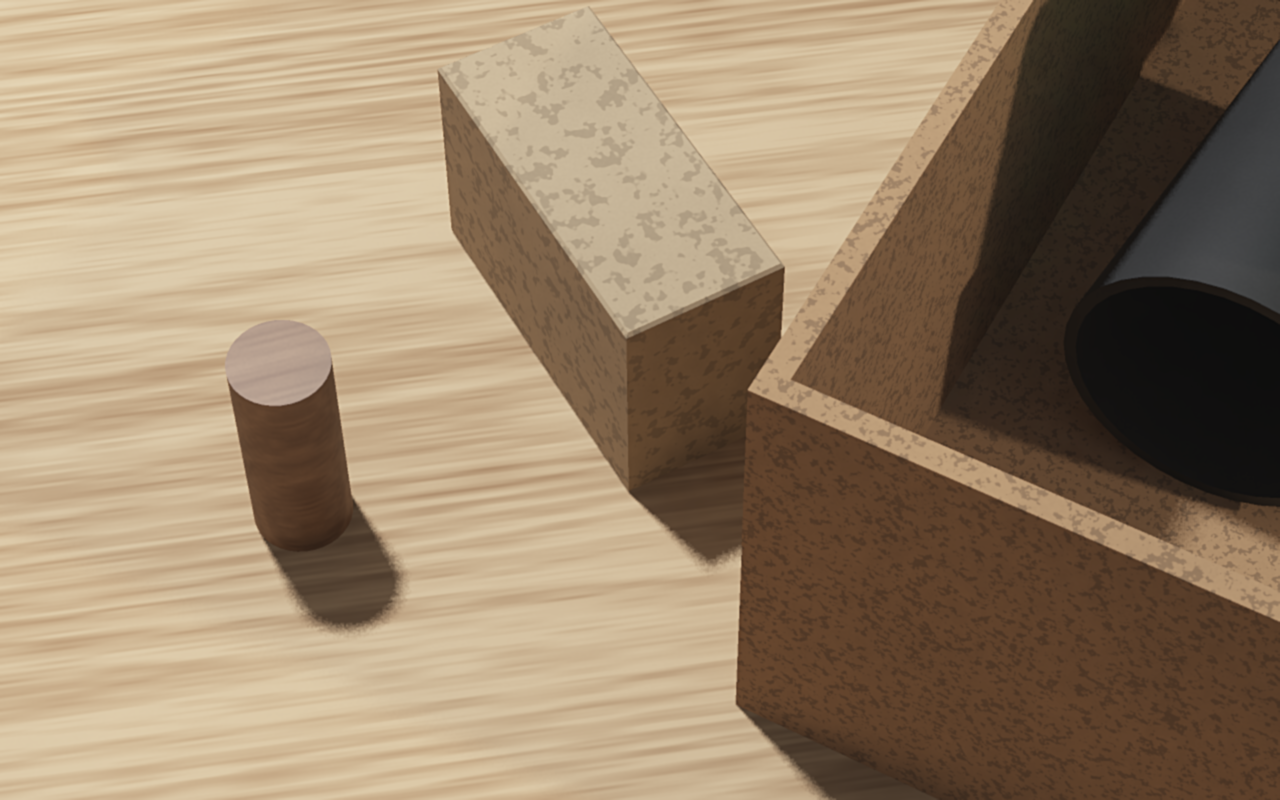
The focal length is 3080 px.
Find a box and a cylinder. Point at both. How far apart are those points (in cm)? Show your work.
Box: at (609, 243), depth: about 68.7 cm
Cylinder: at (290, 434), depth: about 67.5 cm
Gap in the image plane: about 8.2 cm
Depth gap = 68.7 - 67.5 = 1.2 cm
Distance = sqrt(gap in the image plane^2 + depth gap^2) = sqrt(8.2^2 + 1.2^2) = 8.3 cm
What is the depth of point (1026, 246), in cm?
74.8
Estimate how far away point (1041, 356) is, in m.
0.74
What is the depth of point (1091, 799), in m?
0.64
